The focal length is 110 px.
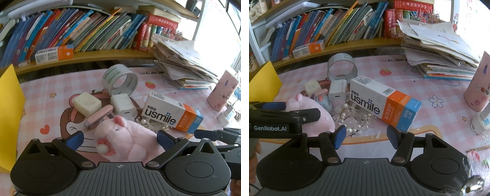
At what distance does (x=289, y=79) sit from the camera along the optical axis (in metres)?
0.38

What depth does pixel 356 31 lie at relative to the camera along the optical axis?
1.405ft

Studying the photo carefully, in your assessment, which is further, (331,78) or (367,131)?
(331,78)

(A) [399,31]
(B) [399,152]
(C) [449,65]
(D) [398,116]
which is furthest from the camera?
(A) [399,31]

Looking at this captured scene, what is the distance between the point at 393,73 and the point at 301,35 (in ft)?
1.49

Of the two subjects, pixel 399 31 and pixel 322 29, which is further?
pixel 322 29

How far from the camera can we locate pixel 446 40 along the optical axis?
0.874 feet

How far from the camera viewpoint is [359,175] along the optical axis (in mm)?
45

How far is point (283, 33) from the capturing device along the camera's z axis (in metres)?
0.36

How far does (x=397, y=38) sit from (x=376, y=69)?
9.41 inches

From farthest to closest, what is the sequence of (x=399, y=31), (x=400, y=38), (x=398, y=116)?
(x=400, y=38) > (x=399, y=31) > (x=398, y=116)

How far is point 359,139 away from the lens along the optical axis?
0.21 meters

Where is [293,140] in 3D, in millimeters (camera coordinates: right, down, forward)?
(-62, 34, 78)

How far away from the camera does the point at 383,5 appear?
1.135ft

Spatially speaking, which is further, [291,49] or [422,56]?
[291,49]

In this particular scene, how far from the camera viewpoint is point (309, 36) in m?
0.41

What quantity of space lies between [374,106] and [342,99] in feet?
0.32

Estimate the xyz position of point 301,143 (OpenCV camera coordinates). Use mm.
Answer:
(-46, 31, 67)

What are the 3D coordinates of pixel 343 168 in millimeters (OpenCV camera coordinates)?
(-11, 35, 49)

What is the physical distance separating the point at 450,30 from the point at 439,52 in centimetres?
22.6

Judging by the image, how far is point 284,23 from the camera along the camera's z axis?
333 mm

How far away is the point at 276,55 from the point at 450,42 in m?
0.79

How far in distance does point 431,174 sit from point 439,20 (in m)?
0.58
